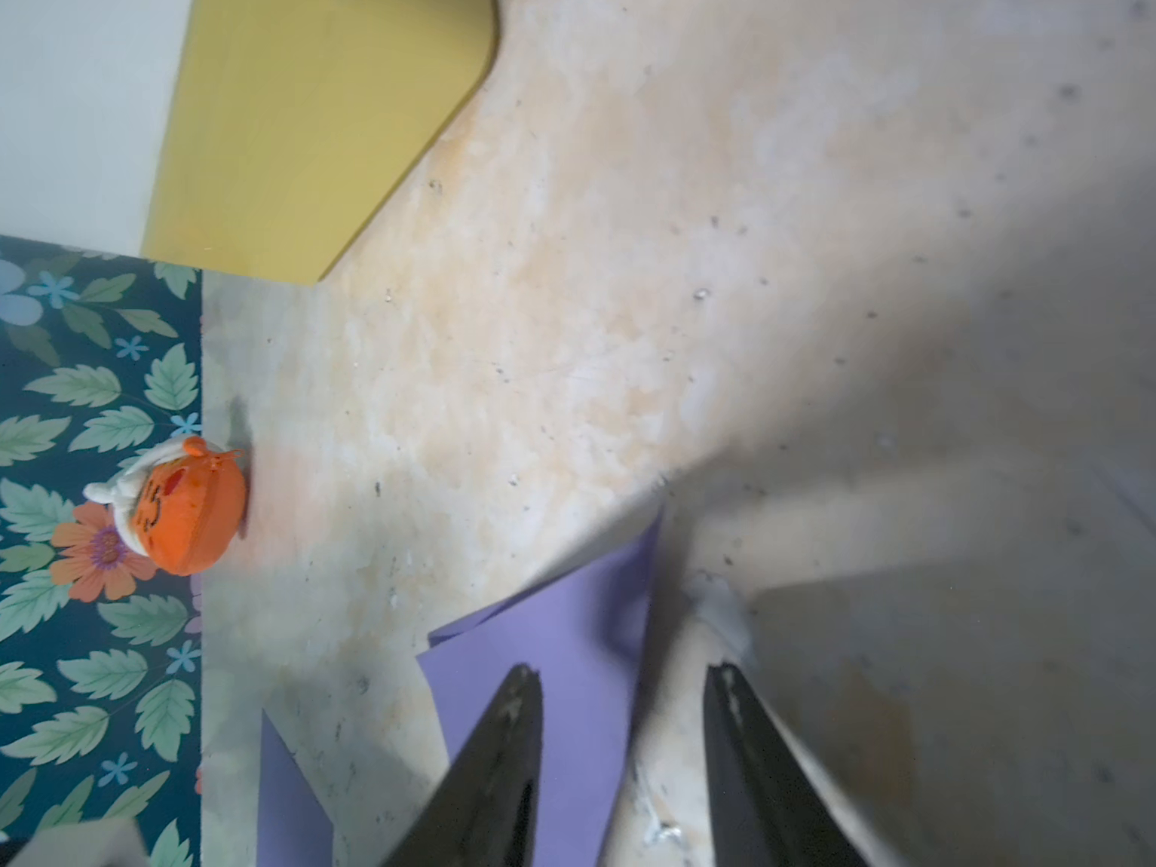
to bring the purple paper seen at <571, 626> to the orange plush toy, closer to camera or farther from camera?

Farther.

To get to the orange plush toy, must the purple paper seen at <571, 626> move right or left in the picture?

Left.

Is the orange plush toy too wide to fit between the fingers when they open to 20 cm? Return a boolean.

False

